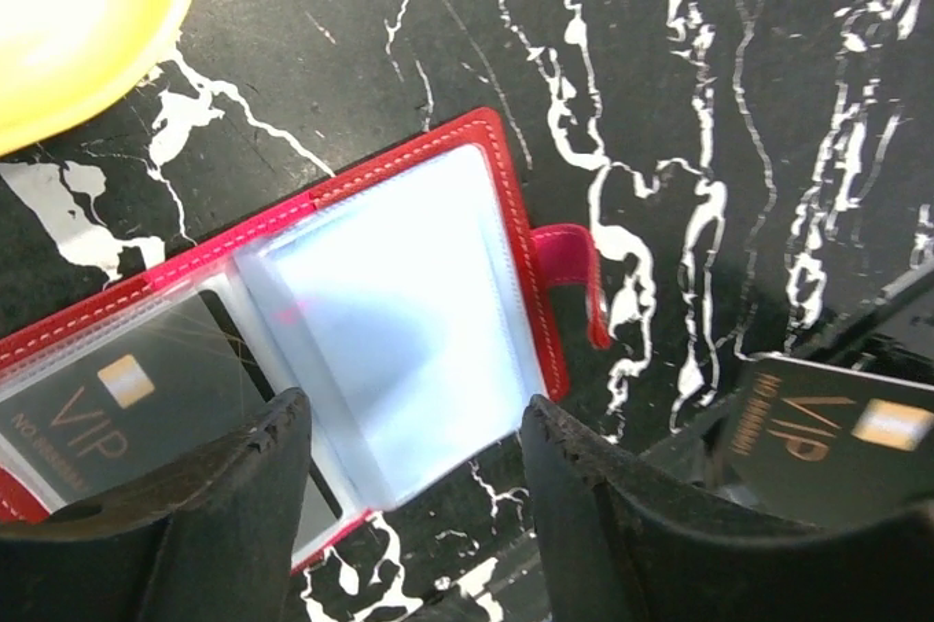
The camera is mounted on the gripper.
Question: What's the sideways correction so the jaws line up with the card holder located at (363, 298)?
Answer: Left by 1.4 cm

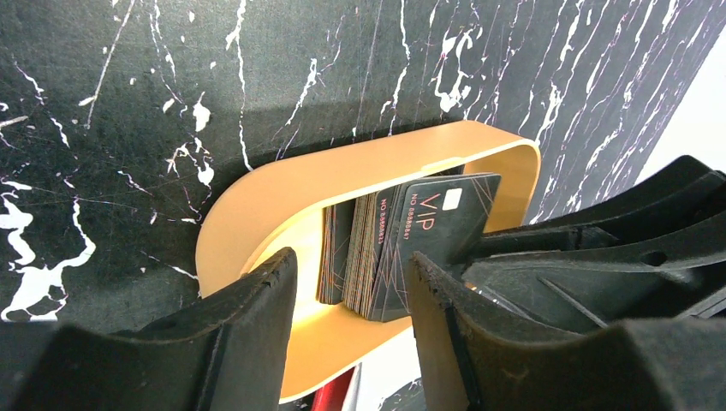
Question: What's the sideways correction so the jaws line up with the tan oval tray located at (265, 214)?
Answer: Left by 2.7 cm

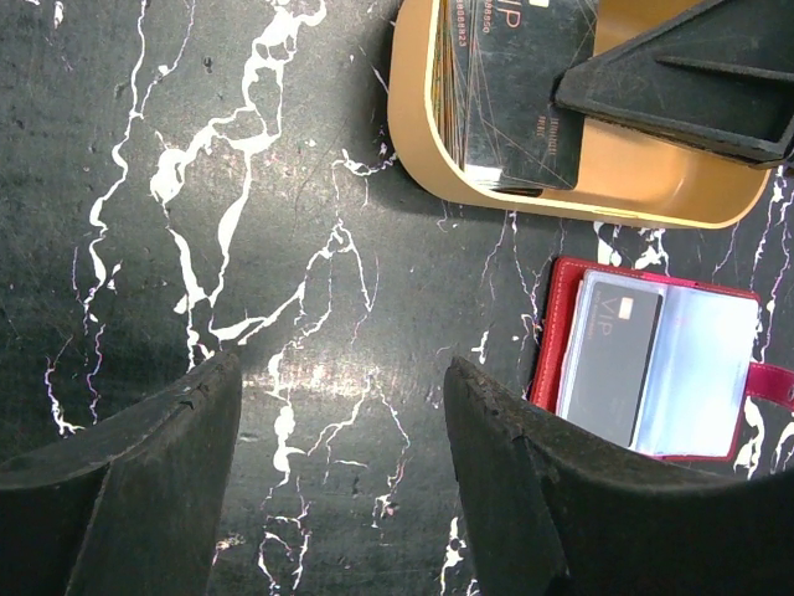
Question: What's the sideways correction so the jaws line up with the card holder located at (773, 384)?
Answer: Right by 25.3 cm

